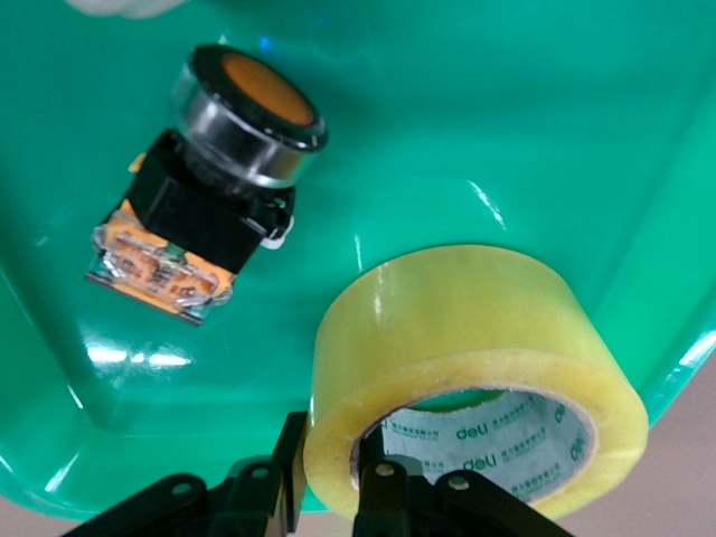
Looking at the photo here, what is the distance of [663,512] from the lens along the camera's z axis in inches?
12.27

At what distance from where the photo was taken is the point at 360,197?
0.134m

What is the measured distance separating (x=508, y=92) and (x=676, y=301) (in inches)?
3.95

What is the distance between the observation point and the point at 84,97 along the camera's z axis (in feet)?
0.361

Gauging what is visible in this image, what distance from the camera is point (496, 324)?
0.390 ft

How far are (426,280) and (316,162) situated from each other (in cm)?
4.9

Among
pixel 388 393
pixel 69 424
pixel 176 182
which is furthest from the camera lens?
pixel 69 424

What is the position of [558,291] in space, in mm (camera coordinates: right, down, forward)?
(65, 6, 142)

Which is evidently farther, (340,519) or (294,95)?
(340,519)

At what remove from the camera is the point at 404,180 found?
131 mm

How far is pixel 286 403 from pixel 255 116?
0.462 ft

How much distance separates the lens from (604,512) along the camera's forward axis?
306 mm

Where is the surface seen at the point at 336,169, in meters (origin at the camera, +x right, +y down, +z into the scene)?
(-0.007, -0.031, 0.128)

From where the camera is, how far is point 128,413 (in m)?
0.192

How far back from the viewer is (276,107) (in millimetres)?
94

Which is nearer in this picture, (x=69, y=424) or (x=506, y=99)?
(x=506, y=99)

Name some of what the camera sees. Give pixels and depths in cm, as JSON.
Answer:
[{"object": "black push-button switch", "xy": [214, 185], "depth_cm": 10.0}]

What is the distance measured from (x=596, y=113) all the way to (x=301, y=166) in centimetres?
8.6
